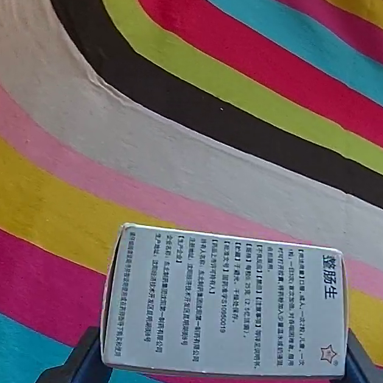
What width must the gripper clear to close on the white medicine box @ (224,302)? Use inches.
1.4 inches, roughly.
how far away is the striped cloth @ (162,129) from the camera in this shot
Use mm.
238 millimetres from the camera.
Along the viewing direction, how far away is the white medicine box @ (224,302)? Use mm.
94 millimetres.
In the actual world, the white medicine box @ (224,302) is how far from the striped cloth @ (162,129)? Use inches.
It comes to 6.8 inches.
